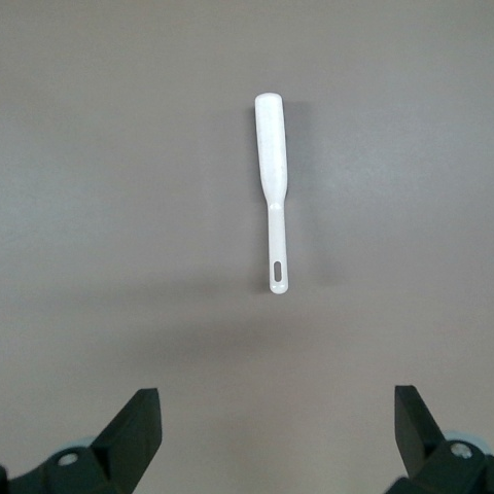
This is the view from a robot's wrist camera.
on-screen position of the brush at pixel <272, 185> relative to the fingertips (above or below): above
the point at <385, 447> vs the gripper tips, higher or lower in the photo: lower
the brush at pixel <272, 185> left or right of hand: left
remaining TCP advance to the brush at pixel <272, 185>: 40.5 cm
